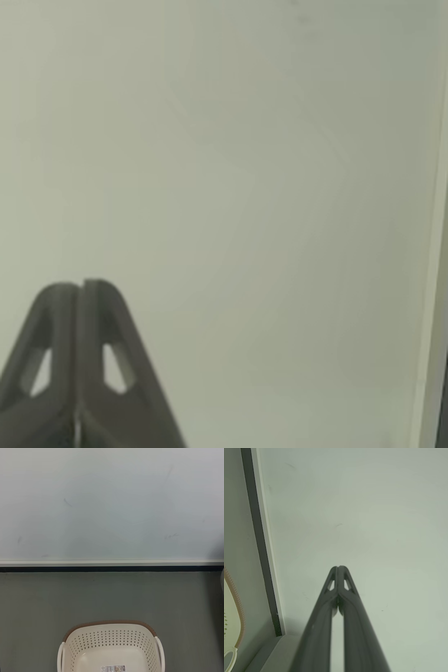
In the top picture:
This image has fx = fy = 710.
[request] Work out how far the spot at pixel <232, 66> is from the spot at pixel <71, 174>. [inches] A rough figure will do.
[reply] 4 in.
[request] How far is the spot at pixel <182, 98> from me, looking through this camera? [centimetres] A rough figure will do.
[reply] 37 cm.
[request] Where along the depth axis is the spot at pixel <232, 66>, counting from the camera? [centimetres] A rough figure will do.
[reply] 37 cm.
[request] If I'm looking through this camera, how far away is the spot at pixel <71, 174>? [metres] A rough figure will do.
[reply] 0.36 m.
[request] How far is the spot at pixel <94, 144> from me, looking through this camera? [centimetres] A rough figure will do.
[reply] 36 cm.
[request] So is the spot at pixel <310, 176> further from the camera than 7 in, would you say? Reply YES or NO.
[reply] YES.
